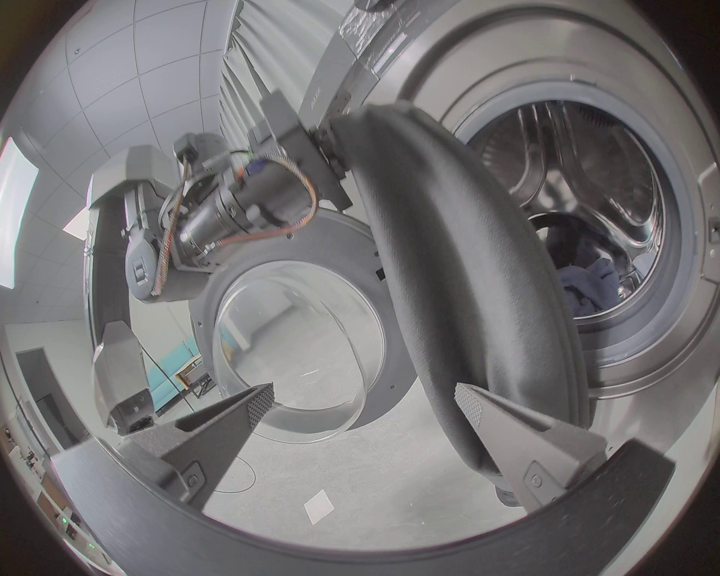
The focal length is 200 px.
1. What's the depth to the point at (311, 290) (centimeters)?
About 28.9 cm.
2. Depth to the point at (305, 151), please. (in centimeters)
About 8.9 cm.
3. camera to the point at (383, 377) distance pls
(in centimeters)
About 32.6 cm.
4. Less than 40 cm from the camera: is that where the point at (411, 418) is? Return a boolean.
False
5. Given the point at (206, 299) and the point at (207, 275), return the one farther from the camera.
The point at (206, 299).
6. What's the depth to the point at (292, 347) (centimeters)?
About 30.9 cm.
